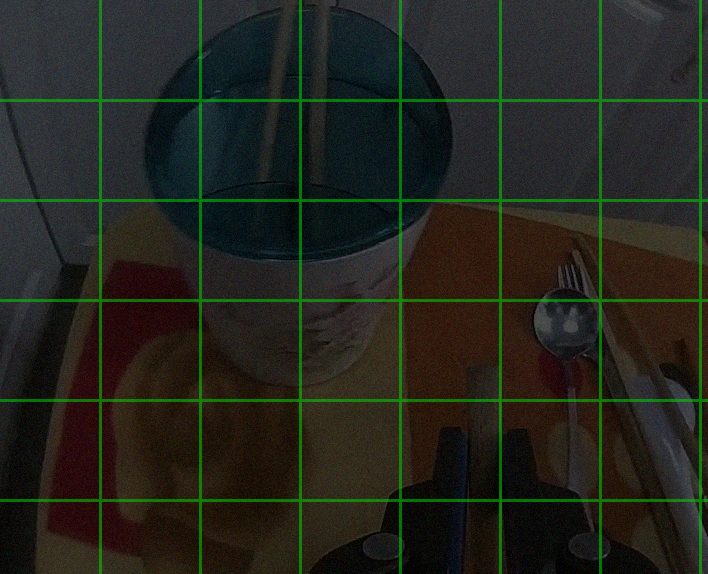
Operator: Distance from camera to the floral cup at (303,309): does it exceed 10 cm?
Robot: yes
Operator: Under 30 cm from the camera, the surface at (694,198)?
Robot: no
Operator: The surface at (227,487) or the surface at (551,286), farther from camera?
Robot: the surface at (551,286)
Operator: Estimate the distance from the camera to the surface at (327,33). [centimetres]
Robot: ~21.9 cm
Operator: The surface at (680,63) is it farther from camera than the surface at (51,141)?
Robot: no
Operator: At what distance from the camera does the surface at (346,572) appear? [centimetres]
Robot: ~7.2 cm
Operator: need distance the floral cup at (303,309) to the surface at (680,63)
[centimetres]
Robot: ~58.0 cm
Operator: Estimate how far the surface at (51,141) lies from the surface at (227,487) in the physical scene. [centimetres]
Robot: ~63.8 cm
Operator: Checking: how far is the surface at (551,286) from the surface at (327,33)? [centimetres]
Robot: ~20.9 cm
